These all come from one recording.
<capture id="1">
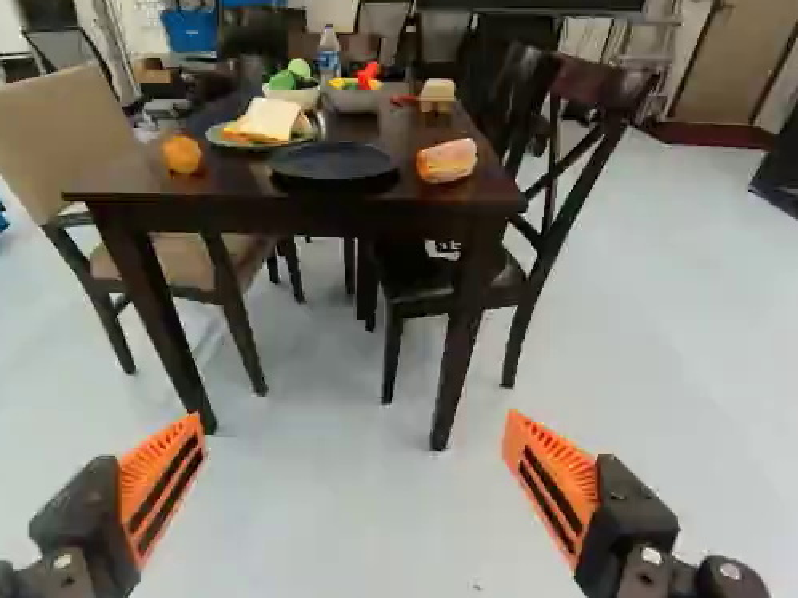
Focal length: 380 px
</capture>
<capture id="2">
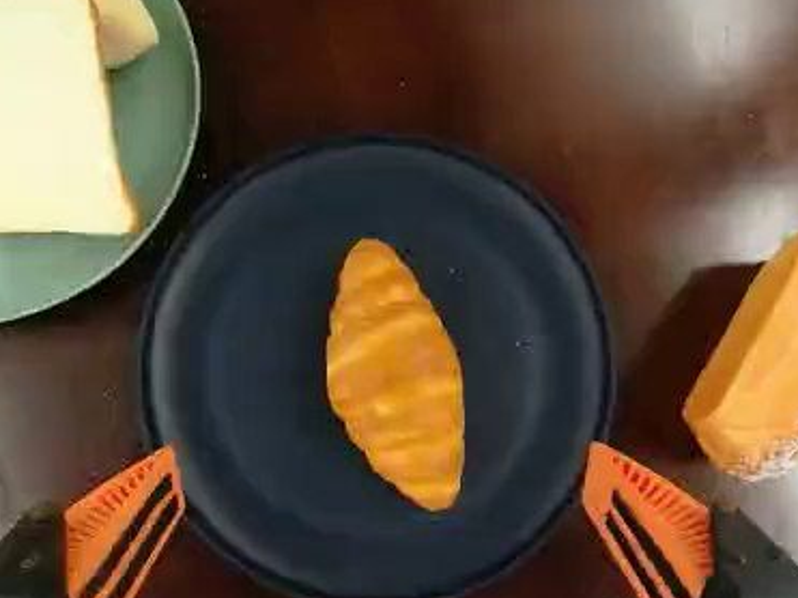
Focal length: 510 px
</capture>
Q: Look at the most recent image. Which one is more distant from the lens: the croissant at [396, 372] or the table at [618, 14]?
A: The table.
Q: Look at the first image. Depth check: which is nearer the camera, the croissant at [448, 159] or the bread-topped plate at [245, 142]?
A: The croissant.
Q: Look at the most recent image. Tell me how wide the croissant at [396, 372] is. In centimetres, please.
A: Approximately 6.8 cm.
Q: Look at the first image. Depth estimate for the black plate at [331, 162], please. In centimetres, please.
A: Approximately 75.0 cm.
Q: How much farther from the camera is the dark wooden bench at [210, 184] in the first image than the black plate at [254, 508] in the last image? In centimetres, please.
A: 38.3 cm.
